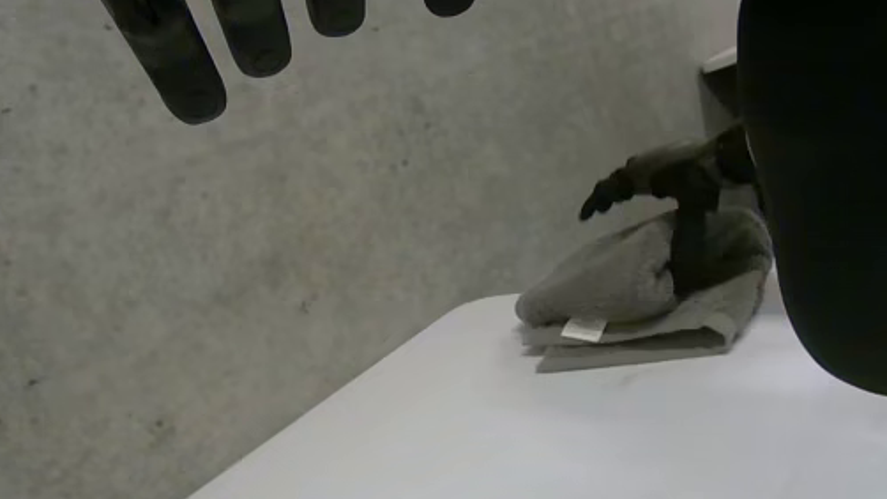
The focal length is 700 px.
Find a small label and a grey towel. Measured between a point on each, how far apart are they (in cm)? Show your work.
Small label: pixel (580, 330), depth ~ 62.7 cm
Grey towel: pixel (615, 280), depth ~ 59.2 cm
Gap in the image plane ~ 5.1 cm
Depth gap = 62.7 - 59.2 = 3.5 cm
Total distance = sqrt(gap in the image plane**2 + depth gap**2) = sqrt(5.1**2 + 3.5**2) = 6.2 cm
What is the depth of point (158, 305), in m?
0.680
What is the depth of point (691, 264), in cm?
59.4
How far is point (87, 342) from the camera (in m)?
0.631
